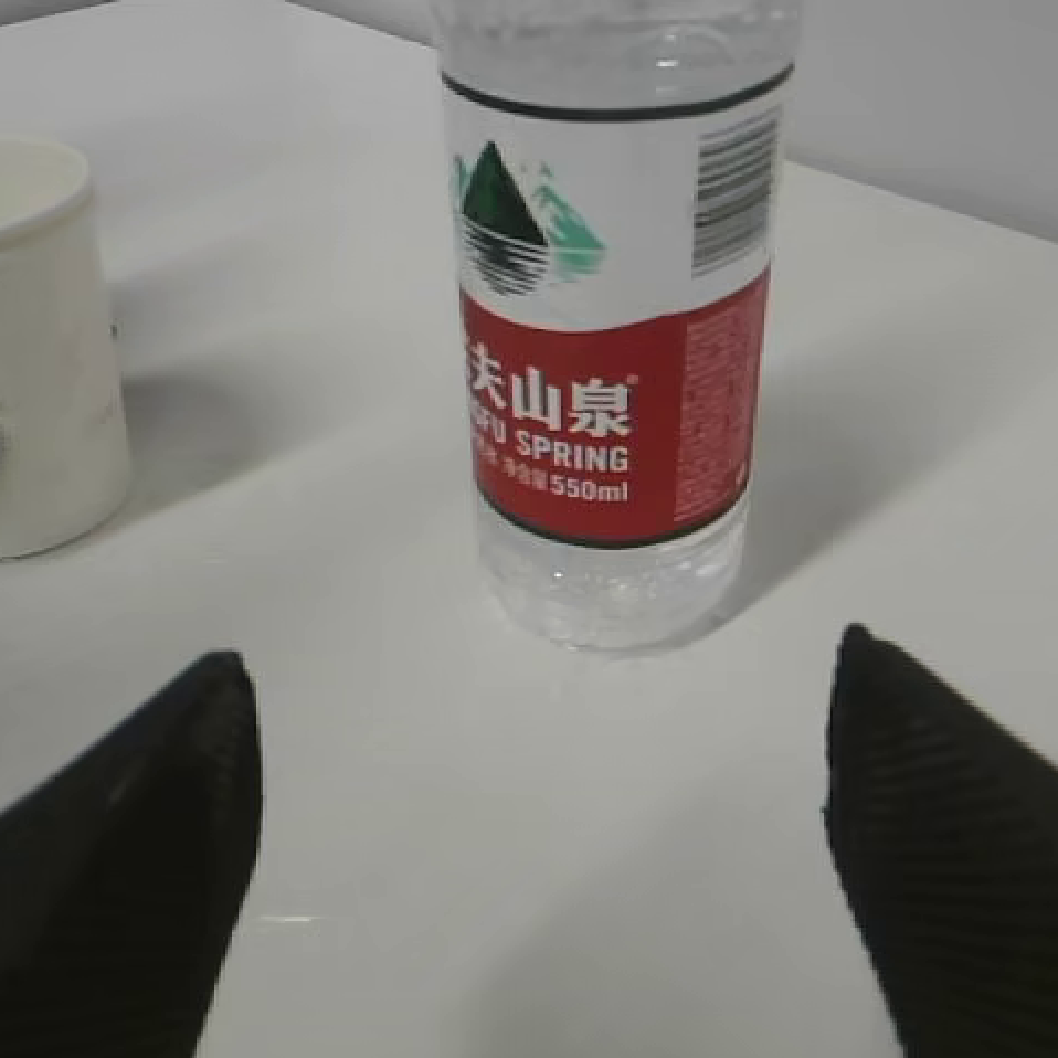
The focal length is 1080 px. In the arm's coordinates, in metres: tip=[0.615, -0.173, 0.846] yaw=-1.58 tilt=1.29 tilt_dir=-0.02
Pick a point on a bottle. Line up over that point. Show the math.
Bottle: pixel (615, 310)
Going straight down, the gripper lands at: (525, 1045)
Offset right in the image ≈ 0.015 m
Offset up in the image ≈ 0.094 m
Image right, in the arm's axes = (cos(yaw), sin(yaw)) = (cos(-1.58), sin(-1.58)) = (-0.009, -1.000)
Image up, in the arm's axes = (-sin(yaw), cos(yaw)) = (1.000, -0.009)
Move = offset right × image right + offset up × image up = 0.015 × (-0.009, -1.000) + 0.094 × (1.000, -0.009) = (0.094, -0.016) m
Target = tip + move = (0.615, -0.173) + (0.094, -0.016) = (0.709, -0.189) m
Length of the move = √(0.094² + (-0.016)²) = 0.095 m
Already lined up (within 0.02 m)? 0.095 ≥ 0.02, so no
